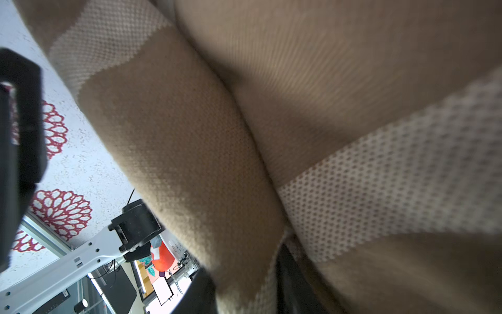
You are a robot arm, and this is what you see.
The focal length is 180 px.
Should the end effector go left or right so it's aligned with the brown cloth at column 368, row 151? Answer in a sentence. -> It's right for the brown cloth.
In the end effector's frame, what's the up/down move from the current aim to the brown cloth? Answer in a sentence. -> Shift 6.5 cm up to line up.
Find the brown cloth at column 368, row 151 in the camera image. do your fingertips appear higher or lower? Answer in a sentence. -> The fingertips are lower in the camera image.
